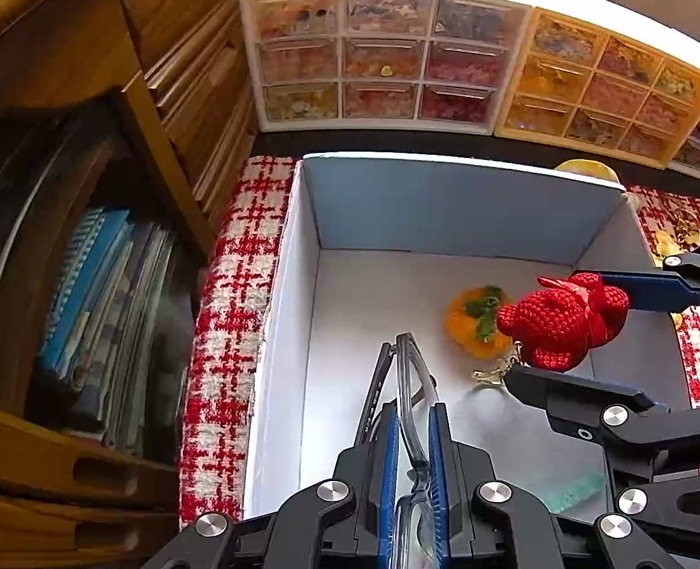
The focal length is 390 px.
The camera sees the red crochet bear charm near (564,319) at a depth of 11.9 centimetres.
The camera sees the mint green strip near (571,491) at a depth of 14.5 centimetres.
Looking through the camera, the surface at (283,508) is about 7.1 centimetres away.
Relative to the camera, the orange crochet charm near (472,319) sits at a depth of 17.6 centimetres.
Between the surface at (497,286) and the surface at (301,37), the greater distance from the camera belongs to the surface at (301,37).
In this image, the depth of the surface at (93,303) is roughly 30.8 centimetres.
The range from the camera to the white open box near (462,201) is 17.8 centimetres.
